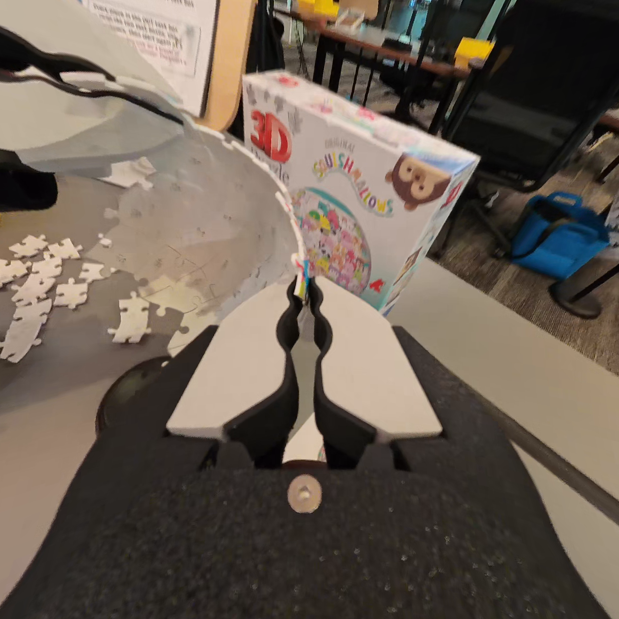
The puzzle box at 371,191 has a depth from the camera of 20.2 centimetres.
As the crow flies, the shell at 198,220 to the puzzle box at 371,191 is 12.2 centimetres.
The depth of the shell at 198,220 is 16.6 centimetres.
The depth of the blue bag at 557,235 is 142.2 centimetres.
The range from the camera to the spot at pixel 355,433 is 6.8 centimetres.
